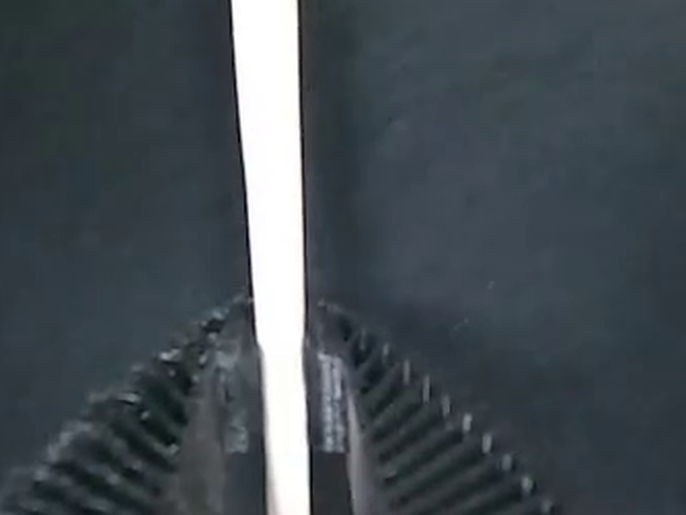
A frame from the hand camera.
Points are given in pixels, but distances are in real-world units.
distance between point <286, 368> and point <259, 134>: 33 mm
point <549, 167>–point <268, 255> distance: 42 mm
point <268, 255> distance from lens: 131 mm
measured depth of point <109, 33>: 124 mm
distance between point <109, 33> and point <555, 503>: 81 mm
depth excess of point <549, 167> over point <555, 503>: 38 mm
